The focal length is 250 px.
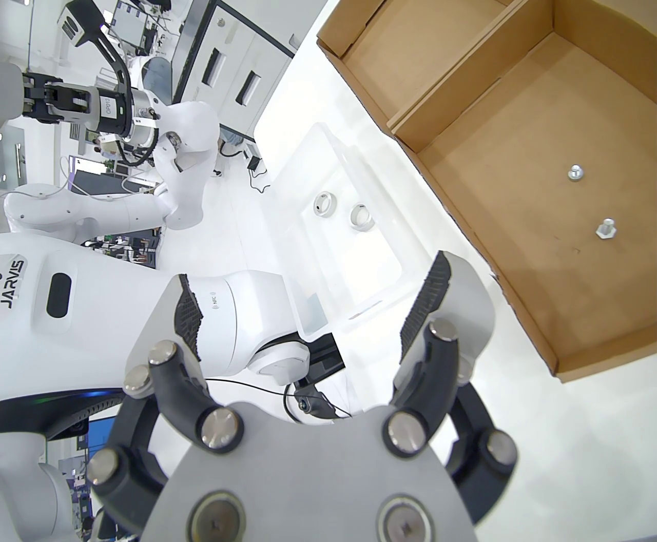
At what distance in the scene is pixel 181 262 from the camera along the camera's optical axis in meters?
3.417

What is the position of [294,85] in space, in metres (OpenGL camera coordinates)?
(-0.057, 0.452, -0.612)

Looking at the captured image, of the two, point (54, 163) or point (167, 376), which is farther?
point (54, 163)

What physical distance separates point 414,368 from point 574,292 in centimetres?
27.1

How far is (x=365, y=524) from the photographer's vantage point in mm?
44

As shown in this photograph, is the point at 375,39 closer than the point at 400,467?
No

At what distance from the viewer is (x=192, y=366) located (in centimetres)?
8.0

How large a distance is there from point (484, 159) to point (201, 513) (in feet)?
1.254

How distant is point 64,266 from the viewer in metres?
0.339

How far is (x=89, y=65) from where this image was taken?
396.6 centimetres

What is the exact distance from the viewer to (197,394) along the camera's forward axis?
0.067 metres

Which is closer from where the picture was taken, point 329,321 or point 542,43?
point 542,43

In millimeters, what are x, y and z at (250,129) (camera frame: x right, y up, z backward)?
(-283, 570, -1036)

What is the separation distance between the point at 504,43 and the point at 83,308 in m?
0.625

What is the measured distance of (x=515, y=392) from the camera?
25.1 centimetres

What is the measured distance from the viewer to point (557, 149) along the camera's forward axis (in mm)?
238

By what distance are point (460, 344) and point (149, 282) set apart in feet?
1.583
